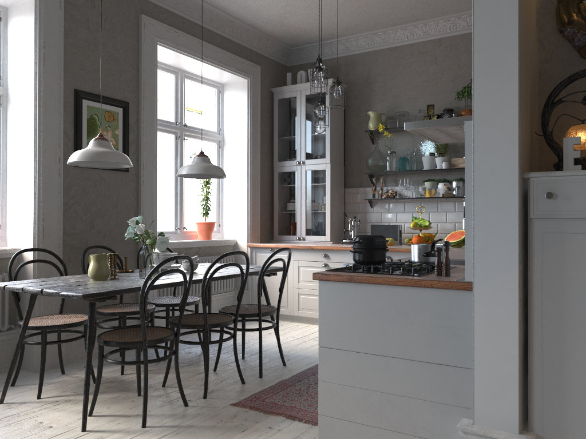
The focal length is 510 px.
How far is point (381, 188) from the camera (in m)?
5.798
